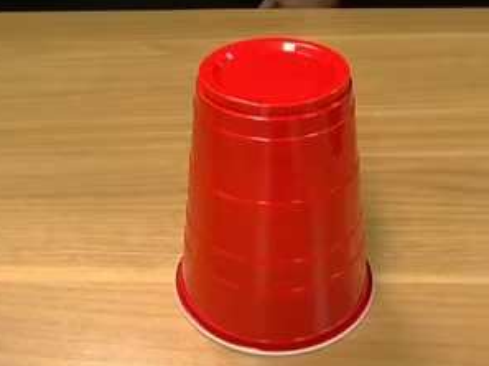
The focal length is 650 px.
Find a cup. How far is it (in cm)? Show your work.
Position in the image: (275, 272)
Opposite edges: (274, 38), (274, 353)
Apparent size = 353 − 38 = 315 px
Physical size ≈ 13.6 cm
Distance from the camera = focal length × physical size / apparent size = 650 × 13.6 / 315 = 28.1 cm
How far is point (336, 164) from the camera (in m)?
0.253
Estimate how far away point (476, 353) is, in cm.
27.5
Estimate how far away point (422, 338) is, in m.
0.282
